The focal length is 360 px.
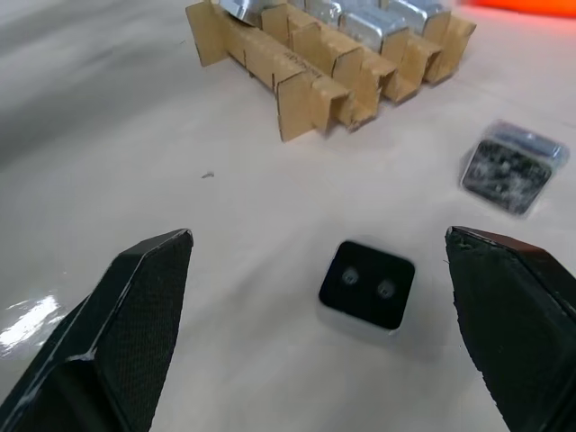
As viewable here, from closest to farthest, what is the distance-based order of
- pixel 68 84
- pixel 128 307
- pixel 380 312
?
pixel 128 307, pixel 380 312, pixel 68 84

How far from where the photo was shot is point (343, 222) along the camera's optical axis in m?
0.215

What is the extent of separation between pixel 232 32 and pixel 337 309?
253mm

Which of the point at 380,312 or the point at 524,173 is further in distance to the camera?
the point at 524,173

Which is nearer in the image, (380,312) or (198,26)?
(380,312)

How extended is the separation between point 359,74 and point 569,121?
15.8 centimetres

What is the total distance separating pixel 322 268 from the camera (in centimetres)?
19.8

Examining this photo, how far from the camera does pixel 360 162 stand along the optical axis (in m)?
0.246

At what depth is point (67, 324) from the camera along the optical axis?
0.197 feet

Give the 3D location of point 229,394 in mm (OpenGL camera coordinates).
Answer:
(-24, -81, -159)

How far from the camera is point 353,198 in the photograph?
227 millimetres

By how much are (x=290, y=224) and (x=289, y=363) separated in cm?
8.1

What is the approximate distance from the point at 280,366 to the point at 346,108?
0.172 metres

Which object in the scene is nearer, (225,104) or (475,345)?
(475,345)

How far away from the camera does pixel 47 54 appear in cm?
36.8

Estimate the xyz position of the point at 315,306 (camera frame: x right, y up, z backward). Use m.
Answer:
(0.017, -0.048, -0.185)

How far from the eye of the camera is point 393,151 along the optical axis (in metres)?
0.251

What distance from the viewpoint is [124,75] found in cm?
33.4

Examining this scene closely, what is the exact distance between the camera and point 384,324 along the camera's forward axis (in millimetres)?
157

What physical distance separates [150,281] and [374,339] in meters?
0.131

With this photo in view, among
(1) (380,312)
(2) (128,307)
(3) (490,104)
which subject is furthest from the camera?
(3) (490,104)

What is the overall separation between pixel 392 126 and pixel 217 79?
16.2cm

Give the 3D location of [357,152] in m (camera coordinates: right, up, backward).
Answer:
(0.053, 0.044, -0.252)
